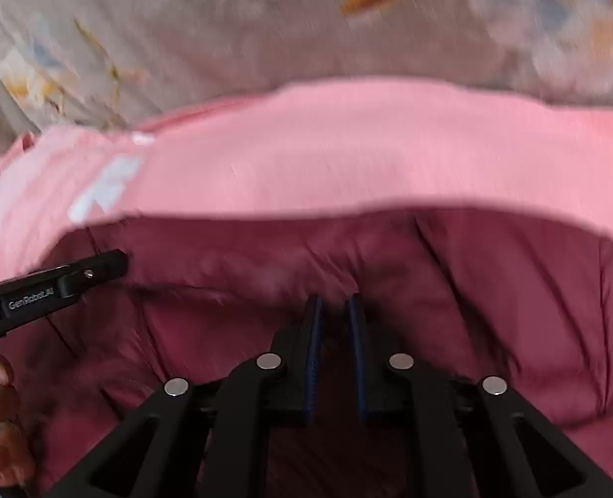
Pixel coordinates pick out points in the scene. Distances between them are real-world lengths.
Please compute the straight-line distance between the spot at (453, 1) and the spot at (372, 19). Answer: Around 2.4 inches.
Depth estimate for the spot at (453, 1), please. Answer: The spot at (453, 1) sits about 5.3 inches away.
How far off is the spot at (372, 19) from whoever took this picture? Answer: Roughly 6.5 inches from the viewpoint.
